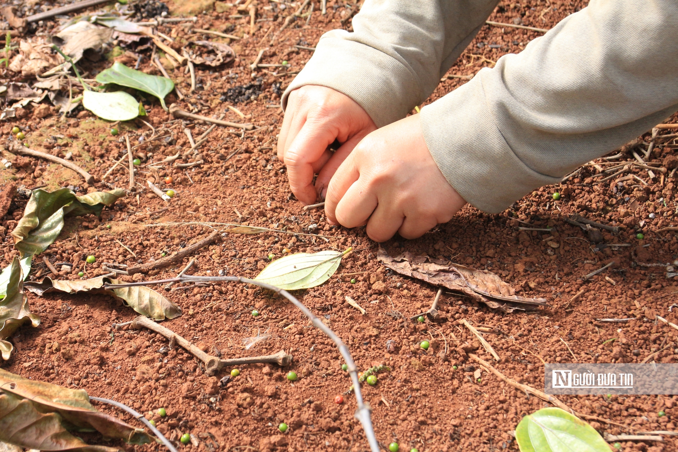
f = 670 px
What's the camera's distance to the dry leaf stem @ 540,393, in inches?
~17.4 inches

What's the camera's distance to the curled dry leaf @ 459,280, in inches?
~19.8 inches

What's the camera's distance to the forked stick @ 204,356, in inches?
~18.1 inches

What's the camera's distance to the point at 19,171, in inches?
~24.0 inches

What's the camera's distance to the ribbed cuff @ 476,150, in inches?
~18.6 inches

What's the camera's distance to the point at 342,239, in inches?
~21.7 inches

